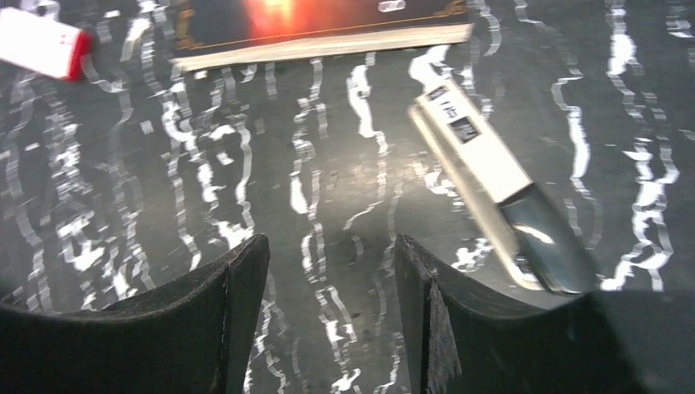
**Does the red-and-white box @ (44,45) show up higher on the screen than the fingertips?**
Yes.

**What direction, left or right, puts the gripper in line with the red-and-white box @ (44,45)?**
Left.

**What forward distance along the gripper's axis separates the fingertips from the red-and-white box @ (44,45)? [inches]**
Looks like 7.5 in.

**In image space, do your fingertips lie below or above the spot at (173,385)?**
In the photo, the fingertips are above the spot at (173,385).

